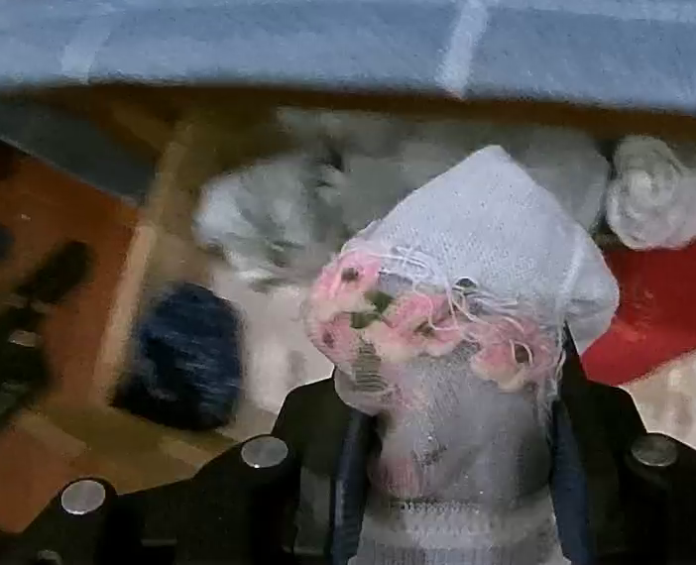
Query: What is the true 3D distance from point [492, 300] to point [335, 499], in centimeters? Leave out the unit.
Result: 3.9
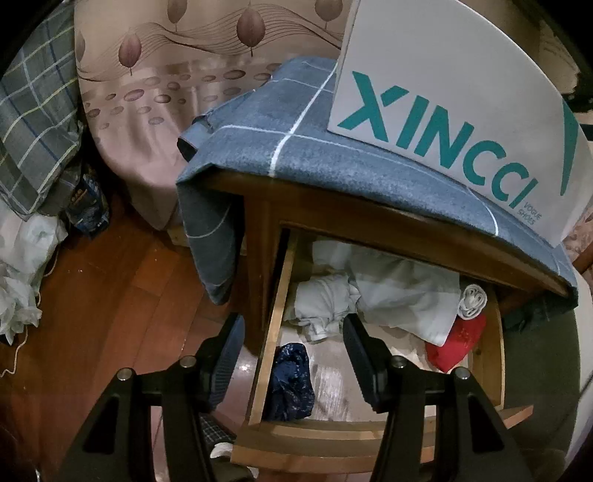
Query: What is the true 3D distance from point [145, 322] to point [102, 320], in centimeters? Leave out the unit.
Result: 15.5
